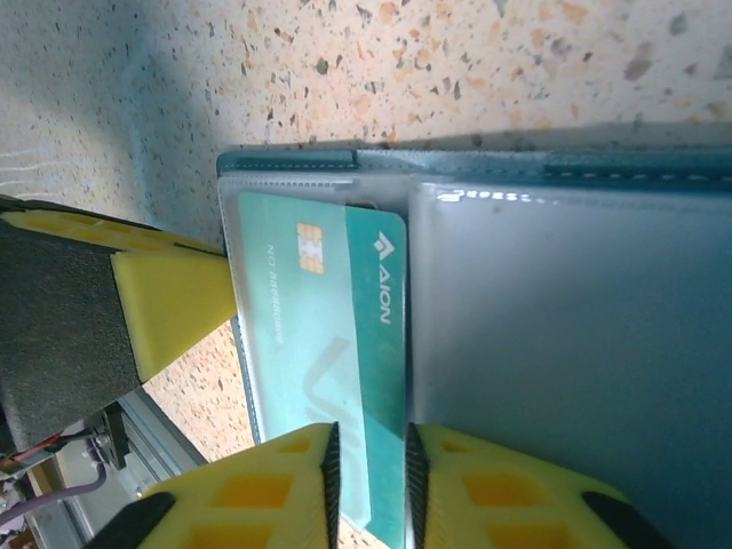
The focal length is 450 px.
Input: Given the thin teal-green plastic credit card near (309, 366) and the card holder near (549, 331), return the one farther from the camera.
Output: thin teal-green plastic credit card
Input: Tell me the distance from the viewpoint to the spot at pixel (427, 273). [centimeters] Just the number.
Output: 8.1
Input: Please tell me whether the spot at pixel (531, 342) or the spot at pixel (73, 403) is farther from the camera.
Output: spot at pixel (73, 403)
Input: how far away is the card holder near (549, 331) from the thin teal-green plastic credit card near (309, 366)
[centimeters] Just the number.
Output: 6.5
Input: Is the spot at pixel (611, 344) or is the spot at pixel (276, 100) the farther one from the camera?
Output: spot at pixel (276, 100)
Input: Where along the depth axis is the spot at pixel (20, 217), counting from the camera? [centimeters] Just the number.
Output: 11.5
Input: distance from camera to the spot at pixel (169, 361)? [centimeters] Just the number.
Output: 12.2
